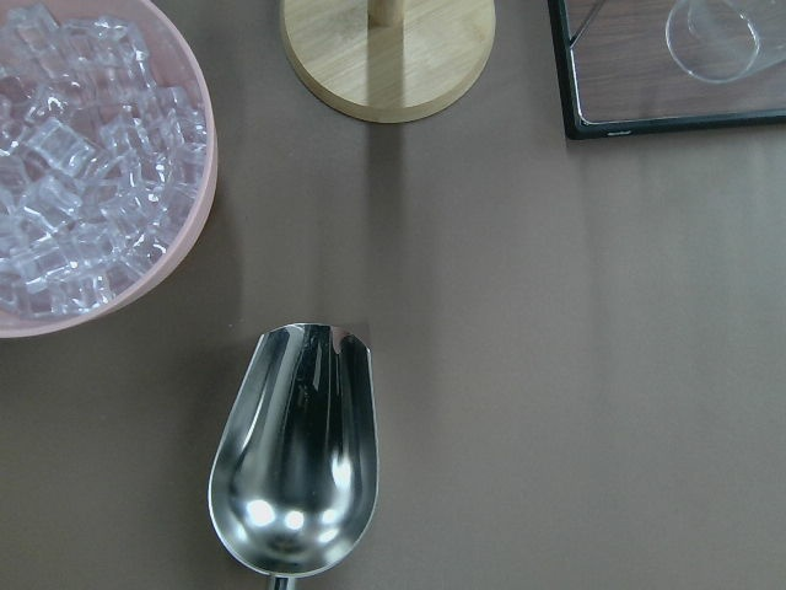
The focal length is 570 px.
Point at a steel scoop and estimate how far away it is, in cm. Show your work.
Location: (292, 476)
Opposite edges: (215, 457), (376, 457)
Span in pixels = 376 - 215 = 161 px
Actual span ≈ 9.5 cm
Distance = focal length · actual span / span in pixels = 570 · 9.5 / 161 = 33.6 cm
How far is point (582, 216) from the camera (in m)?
0.391
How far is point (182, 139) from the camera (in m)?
0.332
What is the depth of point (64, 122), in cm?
33.7
